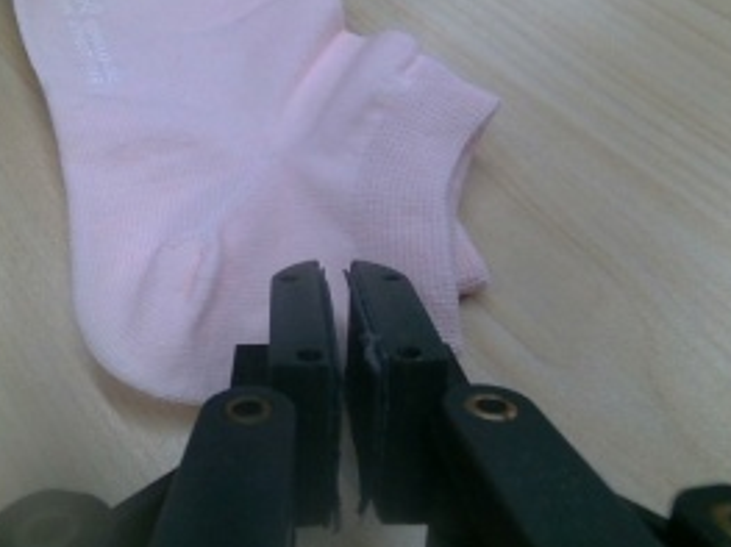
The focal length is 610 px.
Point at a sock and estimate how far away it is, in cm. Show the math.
Pixel: (265, 131)
Endpoints: (64, 180), (489, 95)
Span in pixels = √((489 − 64)² + (180 − 95)²) = 433 px
Physical span ≈ 9.3 cm
Distance = focal length × physical span ÷ span in pixels = 610 × 9.3 ÷ 433 = 13.1 cm
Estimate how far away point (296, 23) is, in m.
0.160
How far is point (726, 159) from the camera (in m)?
0.148
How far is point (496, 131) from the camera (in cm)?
15.0
